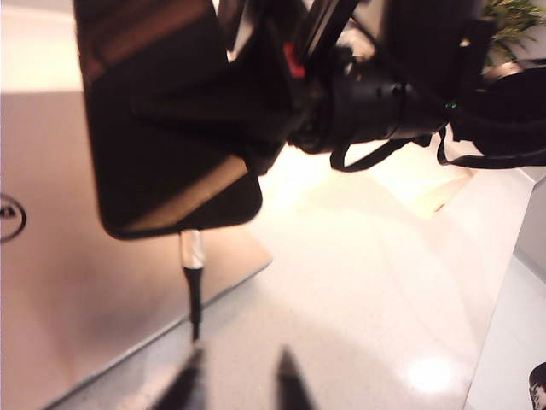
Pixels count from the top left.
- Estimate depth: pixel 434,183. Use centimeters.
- 71.4 centimeters
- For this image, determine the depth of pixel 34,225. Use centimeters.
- 23.9 centimeters
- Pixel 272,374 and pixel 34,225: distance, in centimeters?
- 18.3 centimeters
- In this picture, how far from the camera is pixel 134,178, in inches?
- 7.4 inches
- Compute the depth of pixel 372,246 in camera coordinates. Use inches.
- 17.7 inches
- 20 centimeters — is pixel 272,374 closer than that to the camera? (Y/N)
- N
